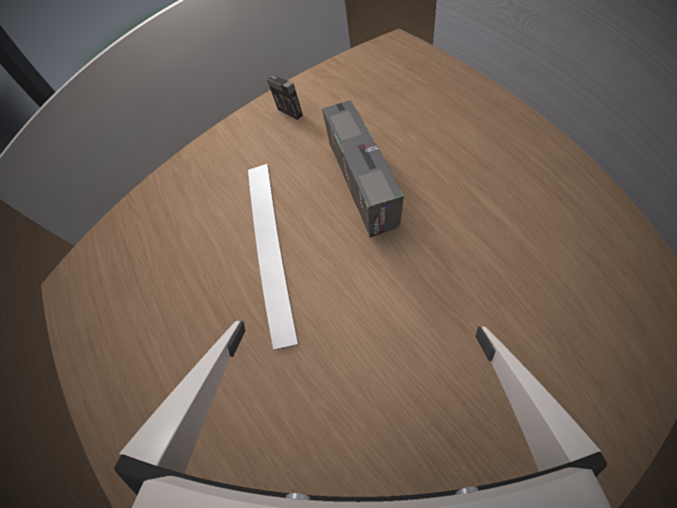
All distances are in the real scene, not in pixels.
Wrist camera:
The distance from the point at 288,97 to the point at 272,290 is 301 mm.
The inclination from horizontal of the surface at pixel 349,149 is 0 degrees.
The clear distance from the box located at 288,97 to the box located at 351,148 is 85 mm.
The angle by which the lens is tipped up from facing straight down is 23 degrees.
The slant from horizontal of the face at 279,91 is 90 degrees.
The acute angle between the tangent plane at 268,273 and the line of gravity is 90 degrees.
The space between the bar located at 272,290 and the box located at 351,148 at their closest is 101 mm.
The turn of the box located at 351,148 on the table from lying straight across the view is 72 degrees.
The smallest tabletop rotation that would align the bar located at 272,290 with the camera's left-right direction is 77 degrees.
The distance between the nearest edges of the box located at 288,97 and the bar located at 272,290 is 104 mm.
